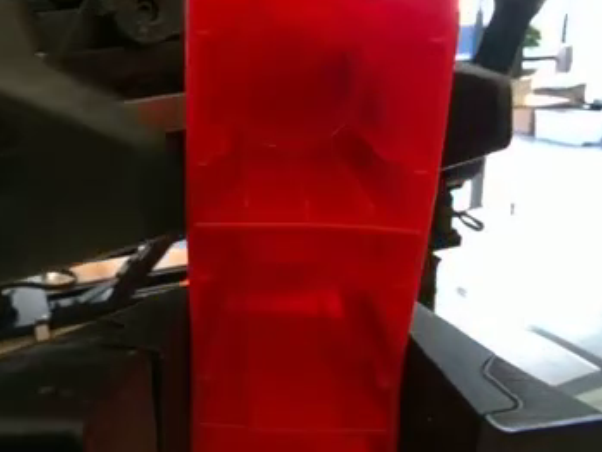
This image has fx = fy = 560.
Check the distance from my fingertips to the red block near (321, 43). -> Estimated at 0.057m.
